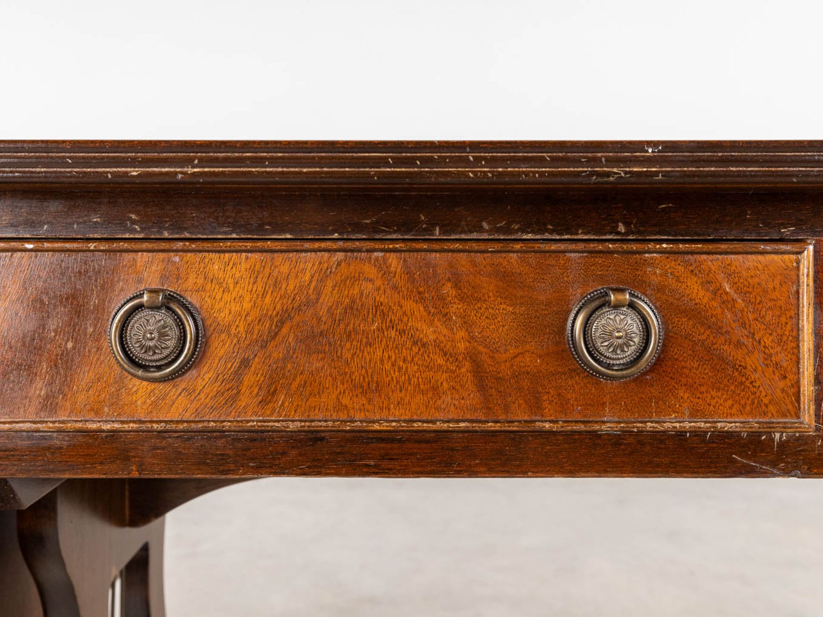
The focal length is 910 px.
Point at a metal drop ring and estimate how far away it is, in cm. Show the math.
Location: (615, 333)
Edge pixels: (568, 318), (660, 347)
Apparent span = √((660 - 568)² + (347 - 318)²) = 96 px
Actual span ≈ 4.8 cm
Depth = focal length · actual span / apparent span = 910 · 4.8 / 96 = 45.5 cm
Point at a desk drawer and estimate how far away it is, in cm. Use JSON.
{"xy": [387, 338], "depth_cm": 45.3}
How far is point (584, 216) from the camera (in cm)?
45.5
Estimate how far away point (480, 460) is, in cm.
45.7
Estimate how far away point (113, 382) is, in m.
0.453
